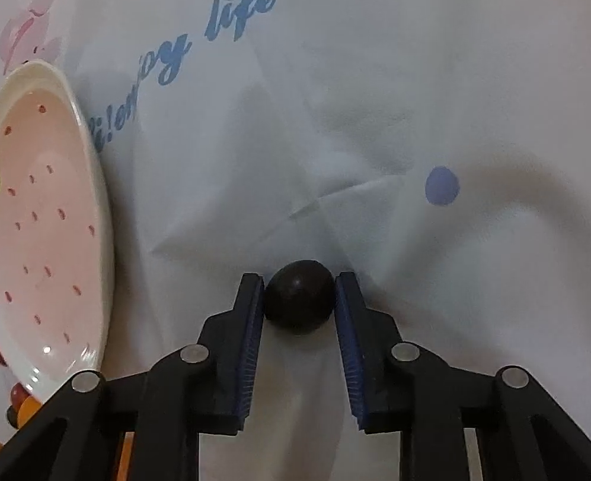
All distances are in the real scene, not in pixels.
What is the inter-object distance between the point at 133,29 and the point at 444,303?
0.17 metres

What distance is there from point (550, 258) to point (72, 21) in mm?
253

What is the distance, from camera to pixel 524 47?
7.1cm

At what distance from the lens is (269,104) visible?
0.374ft

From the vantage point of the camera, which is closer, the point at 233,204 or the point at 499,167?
the point at 499,167

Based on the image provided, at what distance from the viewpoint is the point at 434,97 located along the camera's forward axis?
0.292 feet

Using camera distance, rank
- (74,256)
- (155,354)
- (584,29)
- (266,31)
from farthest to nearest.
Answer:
1. (74,256)
2. (155,354)
3. (266,31)
4. (584,29)

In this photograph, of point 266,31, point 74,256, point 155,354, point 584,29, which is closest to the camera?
point 584,29

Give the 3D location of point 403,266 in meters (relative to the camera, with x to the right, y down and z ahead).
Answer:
(0.031, 0.008, 0.101)

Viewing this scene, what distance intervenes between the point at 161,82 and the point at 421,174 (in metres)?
0.10

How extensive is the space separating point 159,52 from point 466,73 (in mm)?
117

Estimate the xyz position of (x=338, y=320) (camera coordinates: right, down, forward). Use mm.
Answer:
(13, 24, 108)

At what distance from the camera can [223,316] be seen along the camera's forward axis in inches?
3.96

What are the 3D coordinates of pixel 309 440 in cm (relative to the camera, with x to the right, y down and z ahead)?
(0.5, 7.3, 11.8)

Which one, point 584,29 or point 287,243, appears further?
point 287,243

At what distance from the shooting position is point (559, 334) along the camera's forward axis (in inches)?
3.18

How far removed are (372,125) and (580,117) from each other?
60 millimetres

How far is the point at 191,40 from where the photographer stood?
0.406 feet

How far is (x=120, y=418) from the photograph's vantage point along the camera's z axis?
0.07 meters

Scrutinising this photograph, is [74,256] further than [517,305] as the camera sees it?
Yes

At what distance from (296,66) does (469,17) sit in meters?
0.06

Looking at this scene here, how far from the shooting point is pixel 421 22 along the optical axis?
8.7 cm

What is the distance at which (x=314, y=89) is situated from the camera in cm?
10.7
